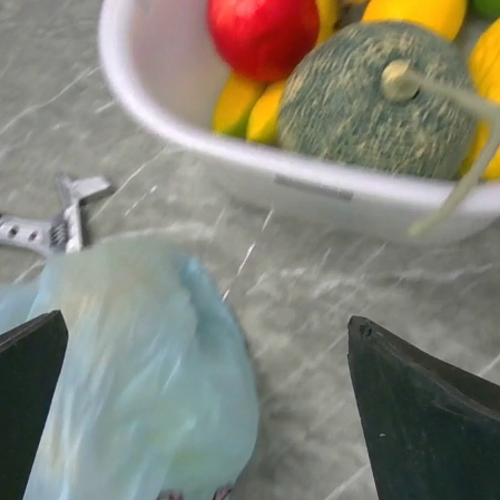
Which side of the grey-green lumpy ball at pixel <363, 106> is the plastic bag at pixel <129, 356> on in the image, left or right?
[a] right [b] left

[b] left

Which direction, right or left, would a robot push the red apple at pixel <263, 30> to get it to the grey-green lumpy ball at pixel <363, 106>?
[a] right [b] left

[a] right

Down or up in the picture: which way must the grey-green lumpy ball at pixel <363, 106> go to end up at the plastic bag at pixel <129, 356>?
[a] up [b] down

[b] down

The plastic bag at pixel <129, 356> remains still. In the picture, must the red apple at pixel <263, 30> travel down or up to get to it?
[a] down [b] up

[a] down

